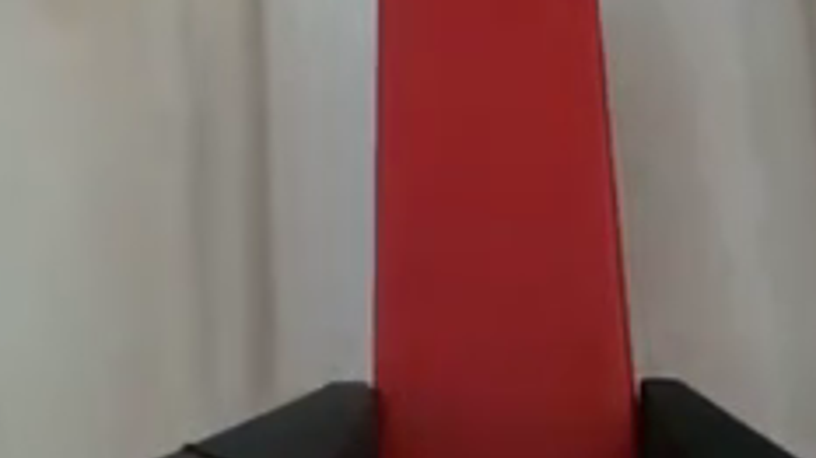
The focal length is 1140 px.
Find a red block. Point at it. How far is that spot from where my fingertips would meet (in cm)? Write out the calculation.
Where the fingertips would meet: pixel (494, 444), depth ≈ 11.0 cm
Red block: pixel (506, 372), depth ≈ 10.7 cm
Forward = object depth - fingertip depth = 10.7 - 11.0 = -0.3 cm
Right of the fingertips ≈ 0.1 cm
Down from the fingertips ≈ -0.7 cm
Distance = √(forward² + right² + down²) = √((-0.3)² + 0.1² + (-0.7)²) = 0.8 cm
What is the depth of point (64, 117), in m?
0.176
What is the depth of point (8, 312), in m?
0.173
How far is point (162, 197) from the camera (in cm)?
16.9
